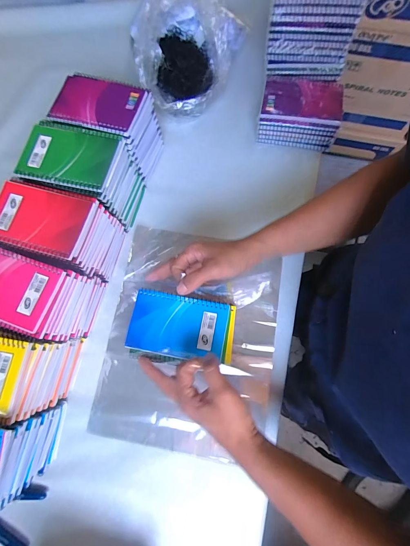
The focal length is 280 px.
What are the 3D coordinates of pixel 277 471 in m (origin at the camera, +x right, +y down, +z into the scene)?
(0.071, 0.195, 0.272)

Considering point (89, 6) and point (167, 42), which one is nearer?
point (167, 42)

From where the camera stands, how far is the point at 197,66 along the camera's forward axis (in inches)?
20.05

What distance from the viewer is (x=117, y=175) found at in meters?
0.410

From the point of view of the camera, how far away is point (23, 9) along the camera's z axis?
62.8cm

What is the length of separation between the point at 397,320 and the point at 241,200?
0.336 metres

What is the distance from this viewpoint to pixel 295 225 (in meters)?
0.340

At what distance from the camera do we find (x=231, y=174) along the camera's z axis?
1.686 ft

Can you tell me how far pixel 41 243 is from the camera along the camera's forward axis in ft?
1.143

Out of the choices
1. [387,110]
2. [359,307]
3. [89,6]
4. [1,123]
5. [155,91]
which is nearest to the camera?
[359,307]

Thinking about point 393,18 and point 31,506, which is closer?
point 31,506

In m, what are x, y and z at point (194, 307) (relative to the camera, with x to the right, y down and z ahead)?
(-0.014, 0.048, 0.386)

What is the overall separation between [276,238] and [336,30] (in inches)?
14.08

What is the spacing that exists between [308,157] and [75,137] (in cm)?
38.8

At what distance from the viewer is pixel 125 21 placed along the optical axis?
2.084 feet

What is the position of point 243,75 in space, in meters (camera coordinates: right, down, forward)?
(0.077, -0.390, 0.545)

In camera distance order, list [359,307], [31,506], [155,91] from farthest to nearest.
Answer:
[155,91], [31,506], [359,307]

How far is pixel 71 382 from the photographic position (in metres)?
0.420

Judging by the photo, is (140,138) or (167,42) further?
(167,42)

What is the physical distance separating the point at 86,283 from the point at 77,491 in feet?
0.947

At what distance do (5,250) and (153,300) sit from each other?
197 mm

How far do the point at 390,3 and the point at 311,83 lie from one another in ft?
0.906

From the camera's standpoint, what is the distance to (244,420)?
291 millimetres
